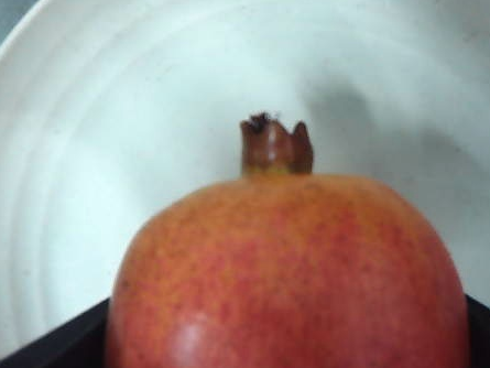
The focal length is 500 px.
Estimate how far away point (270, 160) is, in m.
0.10
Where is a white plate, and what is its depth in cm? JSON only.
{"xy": [449, 71], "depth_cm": 13.4}
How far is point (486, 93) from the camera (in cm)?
13.2
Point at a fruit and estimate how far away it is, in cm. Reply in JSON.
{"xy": [289, 310], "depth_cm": 7.9}
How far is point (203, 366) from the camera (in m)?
0.08
